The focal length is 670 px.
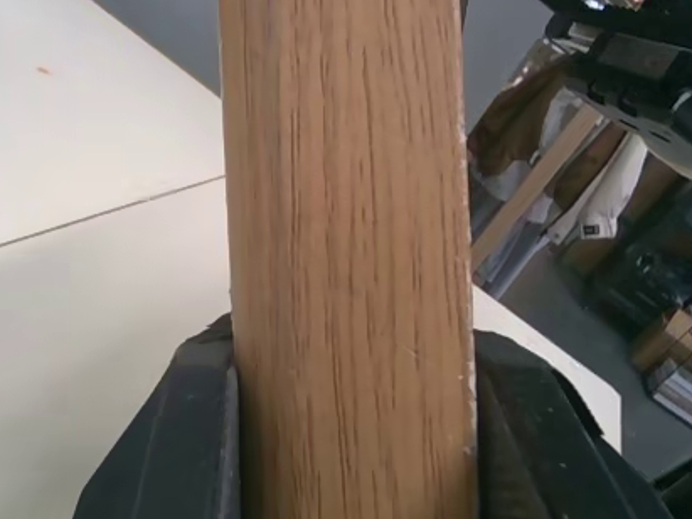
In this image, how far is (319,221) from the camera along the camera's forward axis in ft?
0.248

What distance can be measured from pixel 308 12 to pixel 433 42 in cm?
1.5

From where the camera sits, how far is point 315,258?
75 millimetres

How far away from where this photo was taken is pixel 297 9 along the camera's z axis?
79 millimetres

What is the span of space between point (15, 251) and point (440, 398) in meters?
0.321

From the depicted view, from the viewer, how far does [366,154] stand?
78 mm

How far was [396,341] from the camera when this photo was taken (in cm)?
7.4

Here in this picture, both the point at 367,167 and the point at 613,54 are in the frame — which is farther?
the point at 613,54

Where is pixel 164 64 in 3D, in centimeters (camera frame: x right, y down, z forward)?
(-19.1, -20.4, 68.9)

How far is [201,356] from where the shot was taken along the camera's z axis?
0.275 ft

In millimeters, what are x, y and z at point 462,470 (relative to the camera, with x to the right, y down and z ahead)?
(13, 23, 74)

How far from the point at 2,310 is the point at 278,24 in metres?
0.273

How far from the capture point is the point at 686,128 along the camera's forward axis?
0.161 metres

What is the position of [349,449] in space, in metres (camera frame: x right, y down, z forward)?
(0.000, 0.021, 0.072)

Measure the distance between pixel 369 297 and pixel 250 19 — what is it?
38 millimetres

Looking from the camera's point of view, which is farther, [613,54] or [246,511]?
[613,54]

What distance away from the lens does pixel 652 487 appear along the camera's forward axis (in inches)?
2.56

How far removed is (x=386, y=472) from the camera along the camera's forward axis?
0.239 feet

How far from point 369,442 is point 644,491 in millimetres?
27

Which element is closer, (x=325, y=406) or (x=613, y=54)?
(x=325, y=406)
